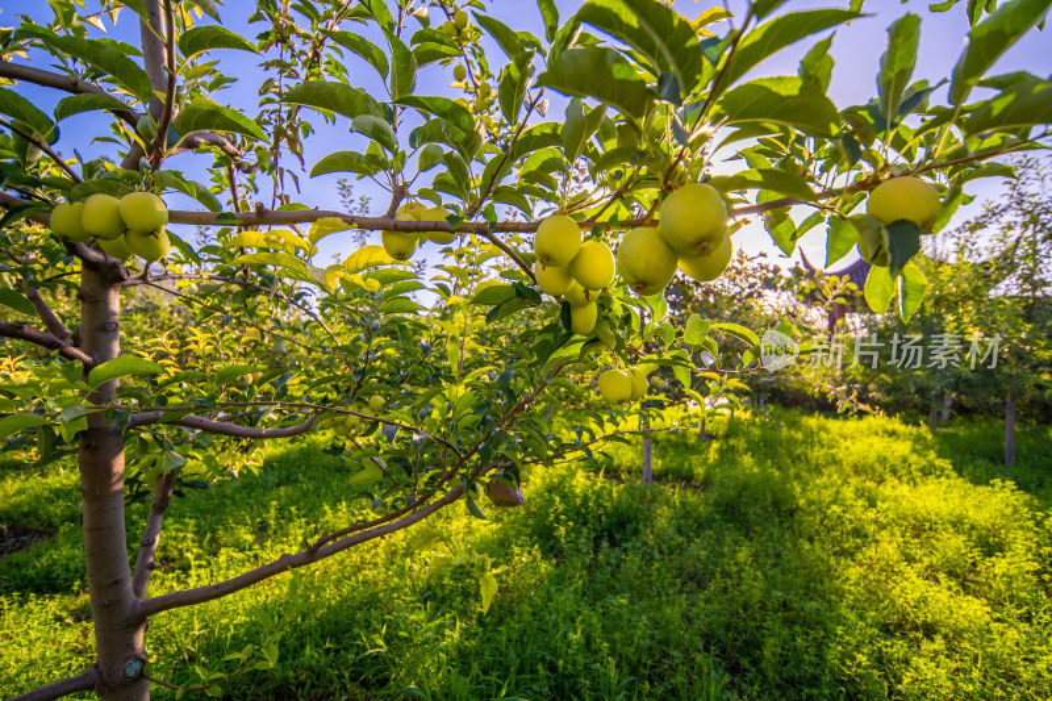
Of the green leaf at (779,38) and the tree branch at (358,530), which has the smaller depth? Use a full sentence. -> Between the green leaf at (779,38) and the tree branch at (358,530), the one that comes first in depth is the green leaf.
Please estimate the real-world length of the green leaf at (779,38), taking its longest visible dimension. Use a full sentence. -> The true length of the green leaf at (779,38), not its pixel size, is 119 mm.
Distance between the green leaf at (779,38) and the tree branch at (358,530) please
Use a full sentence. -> The green leaf at (779,38) and the tree branch at (358,530) are 909 mm apart.
